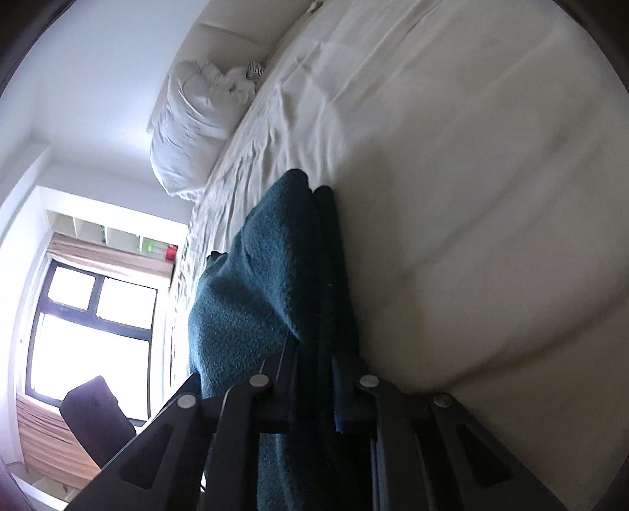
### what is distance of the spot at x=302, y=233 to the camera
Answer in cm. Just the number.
13.2

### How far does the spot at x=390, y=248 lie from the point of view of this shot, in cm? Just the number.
10.3

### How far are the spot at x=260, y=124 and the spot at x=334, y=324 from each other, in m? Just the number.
0.518

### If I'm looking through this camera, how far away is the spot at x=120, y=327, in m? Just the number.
1.918

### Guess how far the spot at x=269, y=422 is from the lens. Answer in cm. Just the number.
6.6

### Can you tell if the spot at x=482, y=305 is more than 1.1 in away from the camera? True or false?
true

